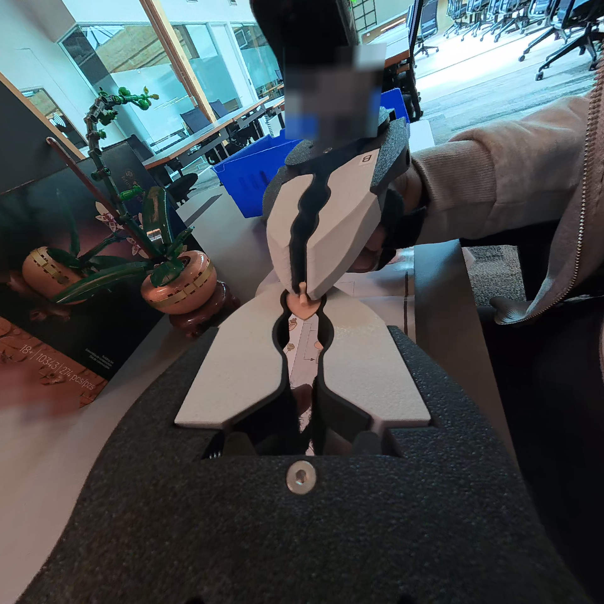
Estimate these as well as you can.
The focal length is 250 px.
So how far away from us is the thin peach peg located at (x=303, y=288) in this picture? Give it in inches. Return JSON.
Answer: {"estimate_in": 4.3}
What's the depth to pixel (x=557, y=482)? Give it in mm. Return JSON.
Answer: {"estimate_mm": 179}
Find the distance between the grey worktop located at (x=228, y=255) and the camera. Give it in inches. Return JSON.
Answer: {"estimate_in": 17.0}
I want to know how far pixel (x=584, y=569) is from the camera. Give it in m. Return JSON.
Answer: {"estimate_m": 0.155}
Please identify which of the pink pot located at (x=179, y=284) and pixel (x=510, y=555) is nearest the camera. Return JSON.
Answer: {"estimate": "pixel (x=510, y=555)"}
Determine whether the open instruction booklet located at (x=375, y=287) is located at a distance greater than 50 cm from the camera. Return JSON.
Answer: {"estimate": false}
